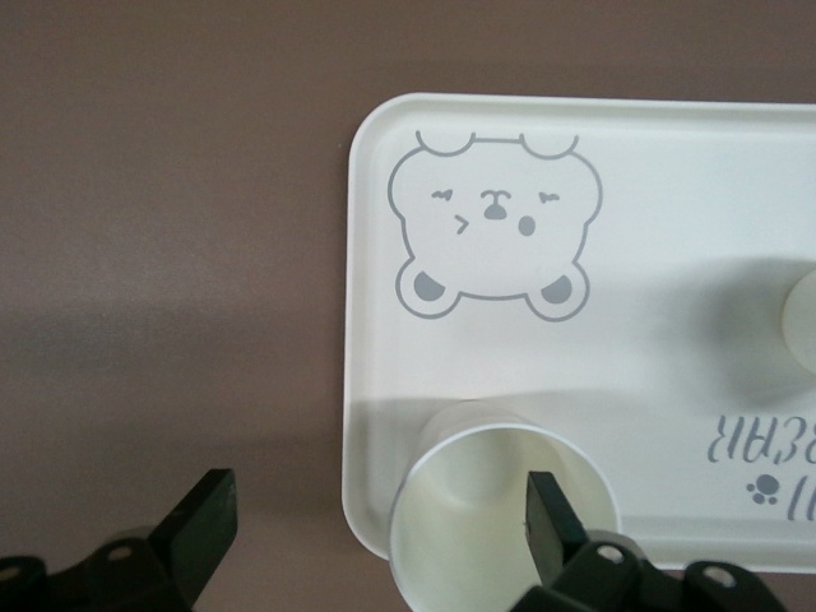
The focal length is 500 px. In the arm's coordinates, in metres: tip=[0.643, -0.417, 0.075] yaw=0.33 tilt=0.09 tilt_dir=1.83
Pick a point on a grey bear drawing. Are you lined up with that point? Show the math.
Grey bear drawing: pixel (557, 291)
Where the gripper would land: (390, 438)
Gap right in the image ≈ 0.083 m
Gap up in the image ≈ 0.071 m
Image right, in the arm's axes = (cos(yaw), sin(yaw)) = (cos(0.33), sin(0.33)) = (0.946, 0.324)
Image up, in the arm's axes = (-sin(yaw), cos(yaw)) = (-0.324, 0.946)
Move = gap right × image right + gap up × image up = 0.083 × (0.946, 0.324) + 0.071 × (-0.324, 0.946) = (0.056, 0.094) m
New position = tip + move = (0.643, -0.417) + (0.056, 0.094) = (0.699, -0.323) m
Distance to move = √(0.056² + 0.094²) = 0.109 m
Lined up (within 0.02 m)? 0.109 ≥ 0.02, so no
